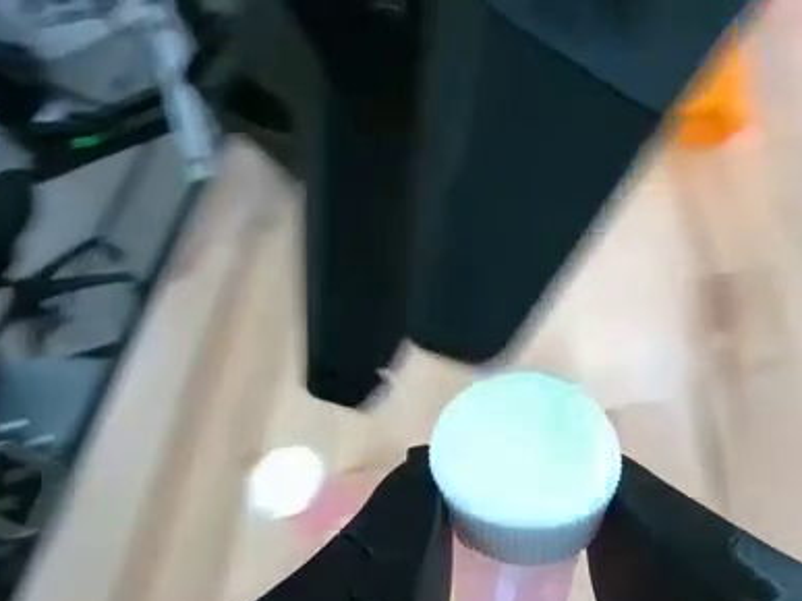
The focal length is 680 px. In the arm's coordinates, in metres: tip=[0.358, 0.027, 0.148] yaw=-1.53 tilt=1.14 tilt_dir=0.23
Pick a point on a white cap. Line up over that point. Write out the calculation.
White cap: pixel (523, 467)
Going straight down, the gripper lands at: (533, 480)
Offset right in the image: about 0.005 m
Offset up in the image: about -0.010 m
Image right, in the arm's axes = (cos(yaw), sin(yaw)) = (cos(-1.53), sin(-1.53)) = (0.041, -0.999)
Image up, in the arm's axes = (-sin(yaw), cos(yaw)) = (0.999, 0.041)
Move = offset right * image right + offset up * image up = 0.005 * (0.041, -0.999) + (-0.010) * (0.999, 0.041) = (-0.010, -0.005) m
Goal = tip + move = (0.358, 0.027) + (-0.010, -0.005) = (0.348, 0.022) m
Length of the move = sqrt((-0.010)^2 + (-0.005)^2) = 0.011 m
Lined up already (within 0.02 m)? 0.011 < 0.02, so yes
